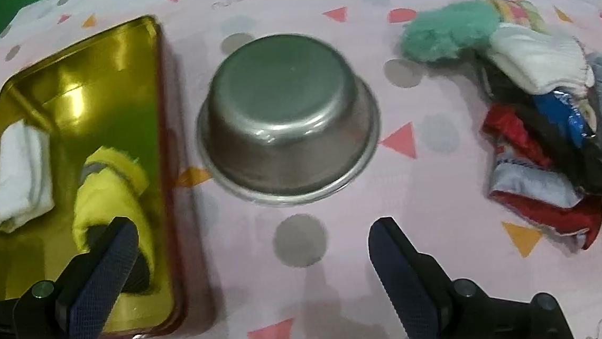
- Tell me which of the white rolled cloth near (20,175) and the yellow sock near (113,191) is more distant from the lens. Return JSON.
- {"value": "white rolled cloth"}
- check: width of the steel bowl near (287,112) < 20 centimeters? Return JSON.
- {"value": true}
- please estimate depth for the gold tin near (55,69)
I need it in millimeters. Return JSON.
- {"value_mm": 264}
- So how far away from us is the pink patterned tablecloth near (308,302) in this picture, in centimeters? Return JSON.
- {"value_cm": 15.6}
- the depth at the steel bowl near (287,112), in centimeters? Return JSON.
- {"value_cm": 18.0}
